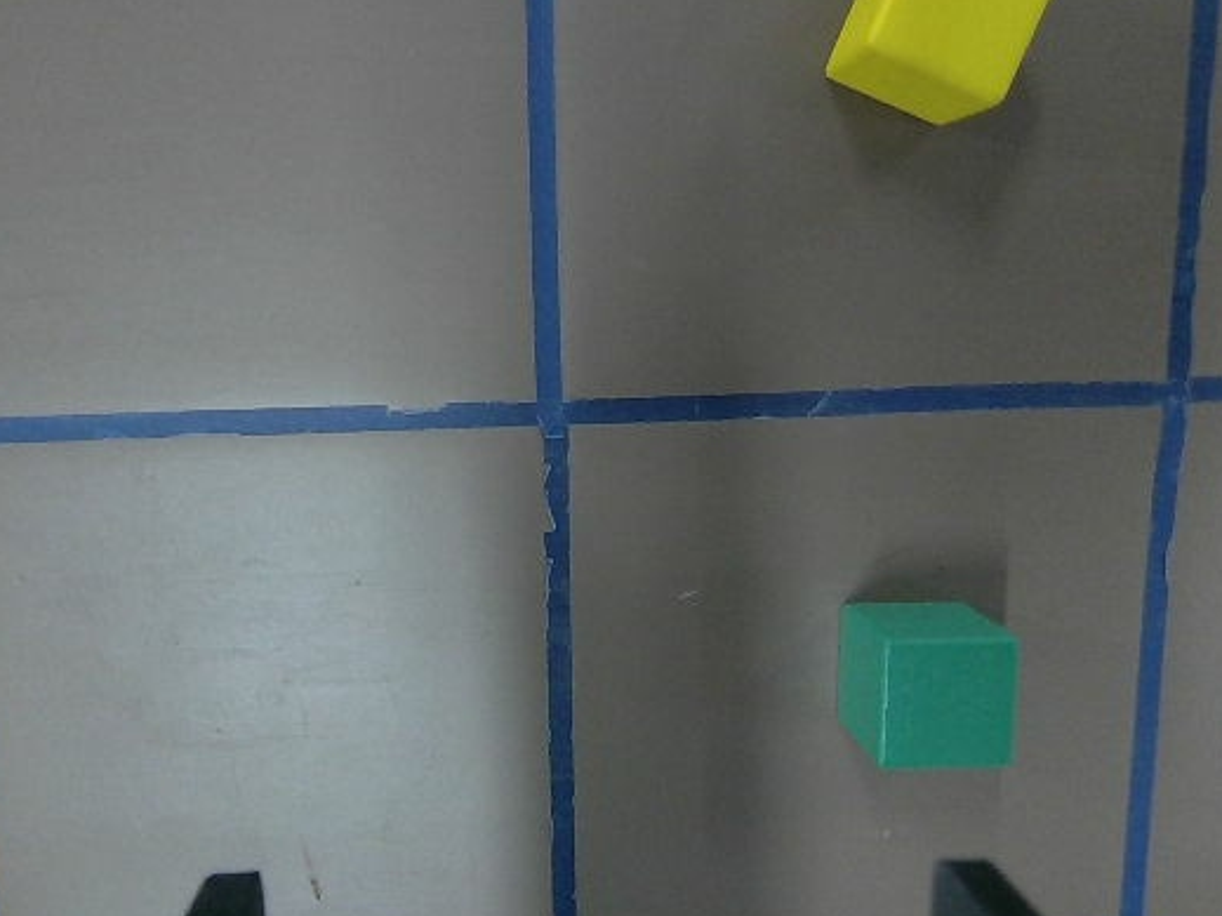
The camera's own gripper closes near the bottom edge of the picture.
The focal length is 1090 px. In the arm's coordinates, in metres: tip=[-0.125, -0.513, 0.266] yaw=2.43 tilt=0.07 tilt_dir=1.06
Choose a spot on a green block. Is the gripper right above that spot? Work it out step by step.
Green block: pixel (926, 669)
Spot straight below the gripper: (528, 527)
Offset right in the image ≈ 0.141 m
Offset up in the image ≈ -0.044 m
Image right, in the arm's axes = (cos(yaw), sin(yaw)) = (cos(2.43), sin(2.43)) = (-0.757, 0.653)
Image up, in the arm's axes = (-sin(yaw), cos(yaw)) = (-0.653, -0.757)
Move = offset right * image right + offset up * image up = 0.141 * (-0.757, 0.653) + (-0.044) * (-0.653, -0.757) = (-0.078, 0.125) m
Goal = tip + move = (-0.125, -0.513) + (-0.078, 0.125) = (-0.203, -0.388) m
Distance to move = sqrt((-0.078)^2 + 0.125^2) = 0.147 m
Lined up (within 0.02 m)? 0.147 >= 0.02, so no
